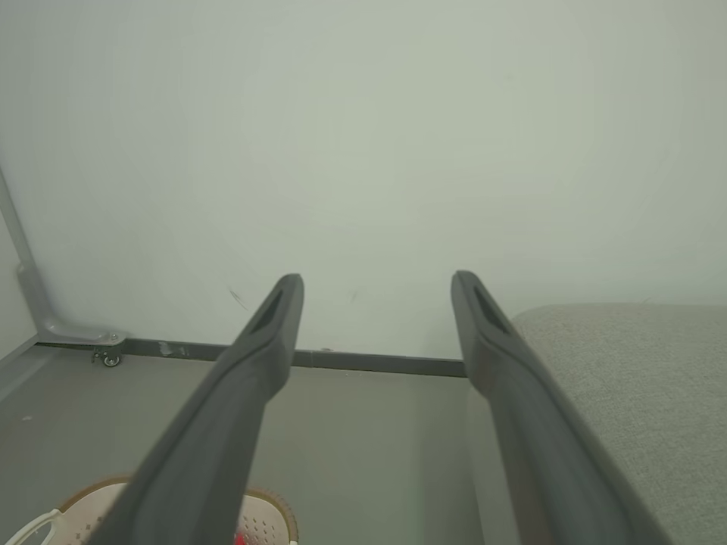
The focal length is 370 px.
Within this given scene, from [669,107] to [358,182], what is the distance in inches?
19.62

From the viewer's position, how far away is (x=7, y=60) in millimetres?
673

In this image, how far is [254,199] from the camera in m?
0.717

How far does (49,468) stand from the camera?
23.65 inches

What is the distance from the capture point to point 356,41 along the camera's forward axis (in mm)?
596

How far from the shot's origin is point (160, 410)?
0.735 m

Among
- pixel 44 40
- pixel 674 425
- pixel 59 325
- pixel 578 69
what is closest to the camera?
pixel 674 425

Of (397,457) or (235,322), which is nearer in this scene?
(397,457)

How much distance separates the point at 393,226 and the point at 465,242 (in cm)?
13.7

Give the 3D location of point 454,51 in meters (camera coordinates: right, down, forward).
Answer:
(0.140, -0.337, 0.585)

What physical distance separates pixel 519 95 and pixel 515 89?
0.012 meters

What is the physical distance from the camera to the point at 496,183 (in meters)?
0.651

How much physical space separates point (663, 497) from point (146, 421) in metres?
0.807

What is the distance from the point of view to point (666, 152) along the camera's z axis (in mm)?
597

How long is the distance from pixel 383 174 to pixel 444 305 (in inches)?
11.27

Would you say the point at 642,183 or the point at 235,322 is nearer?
the point at 642,183

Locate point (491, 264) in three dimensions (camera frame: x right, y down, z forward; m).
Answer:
(0.245, -0.015, 0.711)

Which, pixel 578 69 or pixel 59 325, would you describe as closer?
pixel 578 69

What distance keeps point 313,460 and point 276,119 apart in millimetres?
601

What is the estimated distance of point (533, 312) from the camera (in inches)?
17.97

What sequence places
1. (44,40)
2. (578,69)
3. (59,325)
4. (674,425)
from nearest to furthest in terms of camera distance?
(674,425) → (578,69) → (44,40) → (59,325)

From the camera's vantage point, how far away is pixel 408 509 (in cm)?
55.3

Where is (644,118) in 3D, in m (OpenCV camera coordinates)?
(0.439, -0.240, 0.583)
